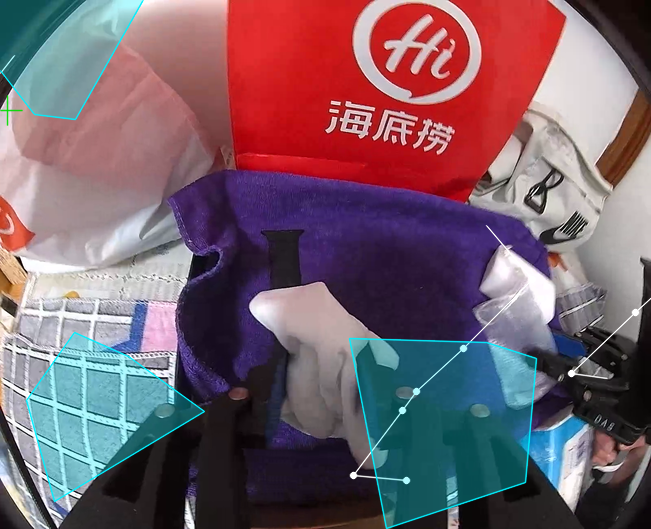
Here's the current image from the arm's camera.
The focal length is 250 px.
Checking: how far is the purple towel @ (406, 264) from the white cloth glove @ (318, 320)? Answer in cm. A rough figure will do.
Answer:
12 centimetres
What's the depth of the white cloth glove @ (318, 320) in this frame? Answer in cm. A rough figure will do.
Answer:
11 centimetres
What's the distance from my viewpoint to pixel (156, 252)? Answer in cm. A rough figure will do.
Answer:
17 centimetres
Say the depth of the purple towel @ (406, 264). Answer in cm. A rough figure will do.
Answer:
20 centimetres
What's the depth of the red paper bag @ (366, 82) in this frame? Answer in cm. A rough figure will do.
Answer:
11 centimetres
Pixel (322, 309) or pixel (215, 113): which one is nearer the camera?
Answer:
Pixel (322, 309)
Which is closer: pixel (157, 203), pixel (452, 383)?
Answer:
Pixel (157, 203)
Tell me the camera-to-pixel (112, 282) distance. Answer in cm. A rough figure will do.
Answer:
15 centimetres
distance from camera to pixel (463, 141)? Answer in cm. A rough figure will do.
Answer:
15 centimetres
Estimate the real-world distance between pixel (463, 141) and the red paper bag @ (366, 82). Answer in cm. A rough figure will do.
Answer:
9 centimetres
